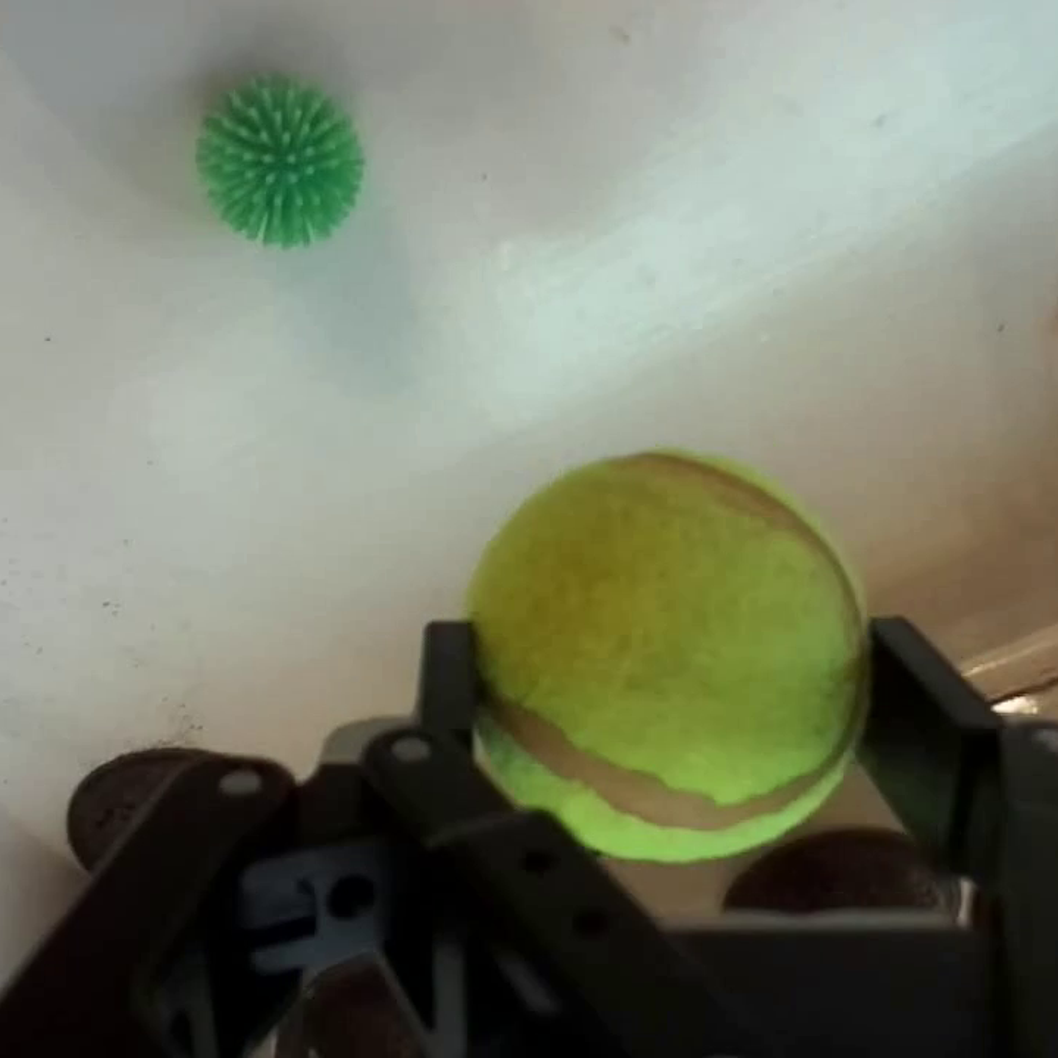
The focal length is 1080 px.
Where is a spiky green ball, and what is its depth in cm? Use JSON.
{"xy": [279, 159], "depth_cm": 24.0}
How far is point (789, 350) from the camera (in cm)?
29.2
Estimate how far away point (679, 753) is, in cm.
13.7
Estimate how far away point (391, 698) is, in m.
0.37
